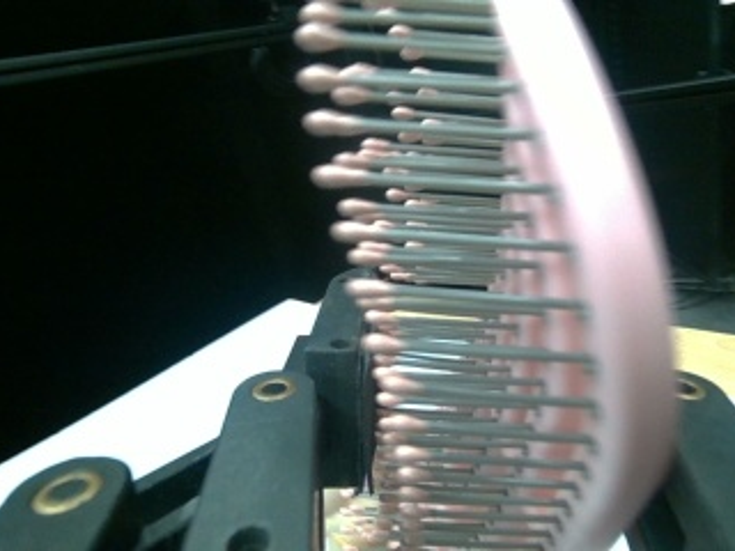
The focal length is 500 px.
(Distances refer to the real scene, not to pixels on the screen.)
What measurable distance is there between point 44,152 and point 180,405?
0.75 metres

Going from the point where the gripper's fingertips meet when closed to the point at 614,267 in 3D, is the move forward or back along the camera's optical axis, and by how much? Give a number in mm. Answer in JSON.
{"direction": "back", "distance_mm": 61}

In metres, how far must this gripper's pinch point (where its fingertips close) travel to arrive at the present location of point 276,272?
1.23

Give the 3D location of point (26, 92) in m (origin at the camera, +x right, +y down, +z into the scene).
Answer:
(-0.590, -0.318, 0.913)

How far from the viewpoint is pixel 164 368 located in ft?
3.77

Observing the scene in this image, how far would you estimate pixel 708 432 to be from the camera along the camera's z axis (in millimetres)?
61

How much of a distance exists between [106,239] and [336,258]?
0.58 meters

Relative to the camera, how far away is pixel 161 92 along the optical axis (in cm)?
106.8

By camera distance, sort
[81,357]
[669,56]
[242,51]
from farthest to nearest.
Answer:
1. [669,56]
2. [242,51]
3. [81,357]

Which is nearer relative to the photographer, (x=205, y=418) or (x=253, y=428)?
(x=253, y=428)

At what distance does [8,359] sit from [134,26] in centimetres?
67.1

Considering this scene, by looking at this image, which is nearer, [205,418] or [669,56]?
[205,418]

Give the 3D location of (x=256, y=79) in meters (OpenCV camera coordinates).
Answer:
(-0.261, -0.465, 1.205)

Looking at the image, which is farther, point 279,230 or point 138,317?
point 279,230

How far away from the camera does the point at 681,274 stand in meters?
1.54

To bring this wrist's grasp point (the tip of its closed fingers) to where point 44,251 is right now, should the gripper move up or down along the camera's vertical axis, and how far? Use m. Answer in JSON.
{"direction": "up", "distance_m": 0.051}

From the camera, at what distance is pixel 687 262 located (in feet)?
4.91

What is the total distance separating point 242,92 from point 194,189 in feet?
0.83

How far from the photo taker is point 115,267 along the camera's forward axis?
105.5 centimetres

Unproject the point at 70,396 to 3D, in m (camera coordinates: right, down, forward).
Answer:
(-0.580, 0.237, 1.024)

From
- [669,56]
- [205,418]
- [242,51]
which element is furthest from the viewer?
[669,56]

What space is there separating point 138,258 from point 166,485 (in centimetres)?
111.2

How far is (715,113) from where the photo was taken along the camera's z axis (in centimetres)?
126.5

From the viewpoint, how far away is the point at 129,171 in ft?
3.44

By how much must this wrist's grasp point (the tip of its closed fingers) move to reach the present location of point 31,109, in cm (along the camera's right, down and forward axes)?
(-60.6, -29.9, 81.1)

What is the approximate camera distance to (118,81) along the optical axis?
101.0 centimetres

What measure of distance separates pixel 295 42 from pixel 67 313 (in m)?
0.80
